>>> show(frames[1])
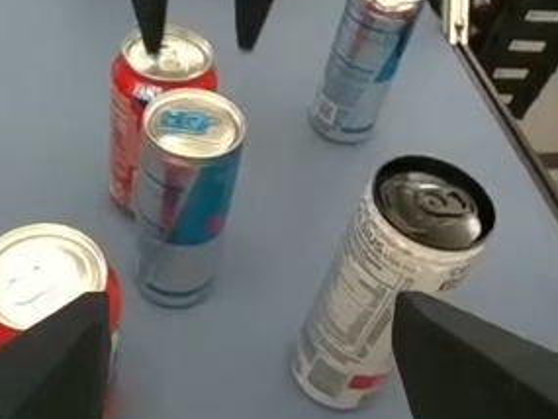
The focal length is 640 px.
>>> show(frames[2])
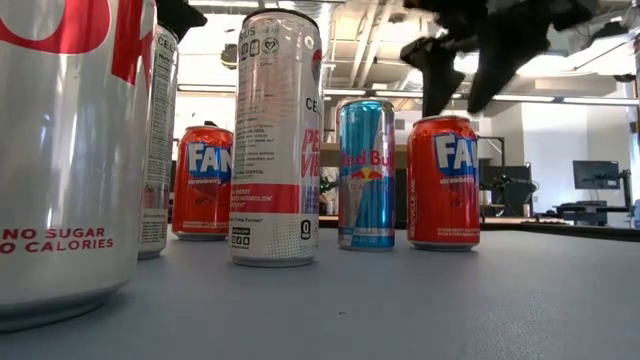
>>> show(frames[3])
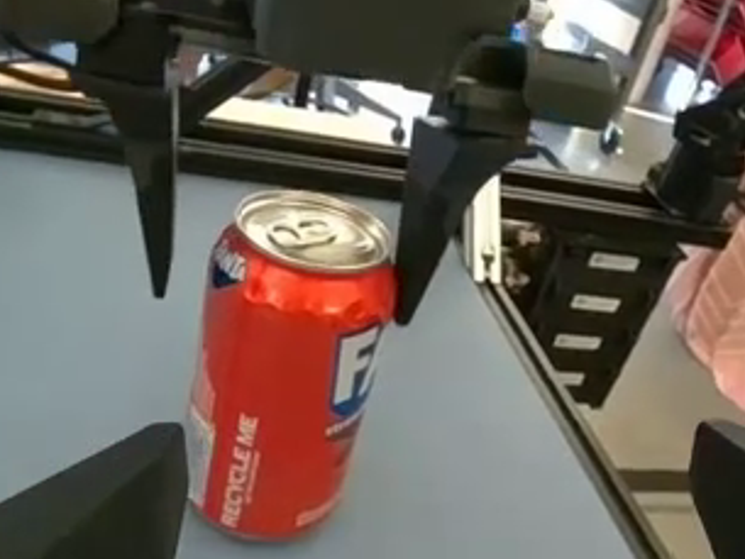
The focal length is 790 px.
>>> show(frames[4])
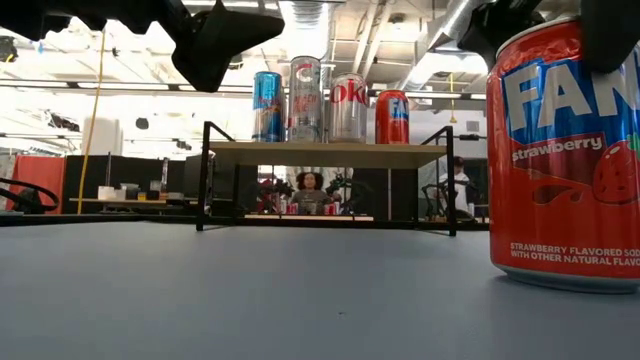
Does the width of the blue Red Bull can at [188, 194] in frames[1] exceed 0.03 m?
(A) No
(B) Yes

B

